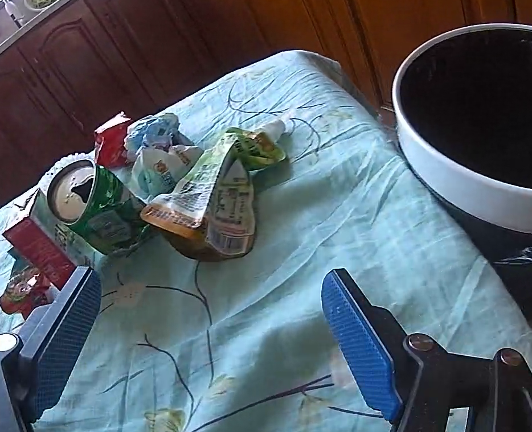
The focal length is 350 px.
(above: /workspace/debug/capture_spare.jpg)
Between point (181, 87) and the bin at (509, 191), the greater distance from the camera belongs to point (181, 87).
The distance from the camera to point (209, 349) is 18.3 centimetres.
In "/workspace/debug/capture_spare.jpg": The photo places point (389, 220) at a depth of 19.8 centimetres.
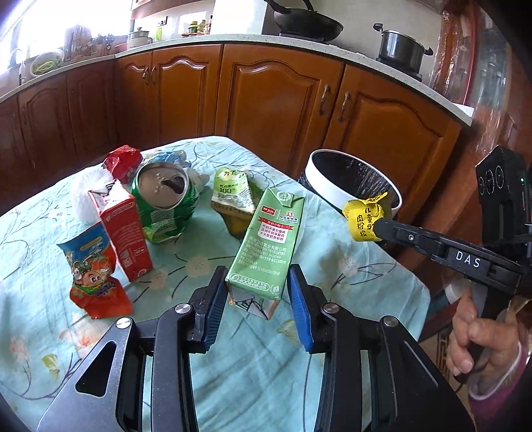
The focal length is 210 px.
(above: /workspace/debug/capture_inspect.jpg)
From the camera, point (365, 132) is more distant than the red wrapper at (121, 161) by 30.7 centimetres.
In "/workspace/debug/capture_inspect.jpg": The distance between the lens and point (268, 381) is 12.2 centimetres.
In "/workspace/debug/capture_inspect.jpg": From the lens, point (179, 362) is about 4.9 centimetres away.
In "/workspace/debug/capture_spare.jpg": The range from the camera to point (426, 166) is 18.7 centimetres.
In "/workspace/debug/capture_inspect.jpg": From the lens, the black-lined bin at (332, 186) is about 28.9 centimetres away.
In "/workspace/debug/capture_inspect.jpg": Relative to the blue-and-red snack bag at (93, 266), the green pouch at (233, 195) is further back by 11.5 centimetres.
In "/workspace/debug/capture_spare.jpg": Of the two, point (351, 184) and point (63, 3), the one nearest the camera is point (351, 184).
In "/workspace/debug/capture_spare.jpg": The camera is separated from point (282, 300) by 19.0 centimetres.
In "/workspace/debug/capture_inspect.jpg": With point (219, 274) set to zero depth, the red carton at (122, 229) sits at 2.8 centimetres.
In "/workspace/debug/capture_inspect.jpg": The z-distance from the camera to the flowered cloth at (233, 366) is 12.8 centimetres.
